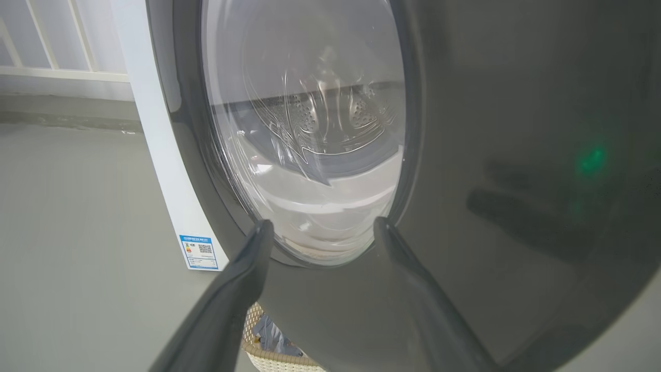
* **closer one (the spot at x=45, y=205, the spot at x=159, y=292):** the spot at x=159, y=292
* **lens-to-spot at x=87, y=105 distance:** 1058 mm
* **direct distance the spot at x=266, y=344–the spot at x=128, y=128:** 1060 mm
* **the spot at x=89, y=334 observed depth:** 459 mm
* **measured distance the spot at x=179, y=210 to the spot at x=89, y=334:** 288 mm
* **the spot at x=266, y=344 depth (from camera):** 420 mm
* **line length the spot at x=45, y=205 to the spot at x=159, y=292:** 510 mm
